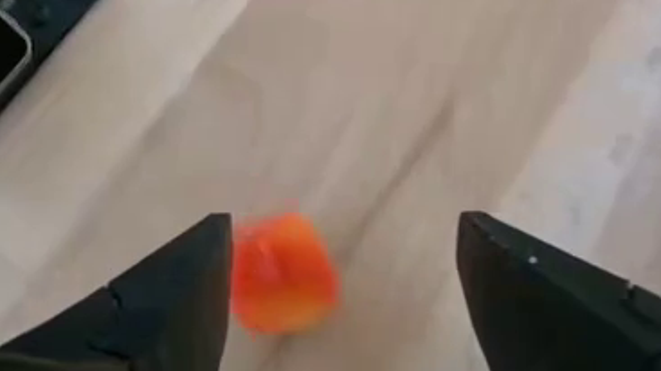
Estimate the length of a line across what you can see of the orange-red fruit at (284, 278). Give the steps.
Physical span ≈ 2.8 cm
Edges: (284, 215), (284, 332)
Apparent span = 332 - 215 = 117 px
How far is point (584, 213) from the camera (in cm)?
14.8
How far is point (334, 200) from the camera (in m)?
0.16
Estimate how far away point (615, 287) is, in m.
0.07
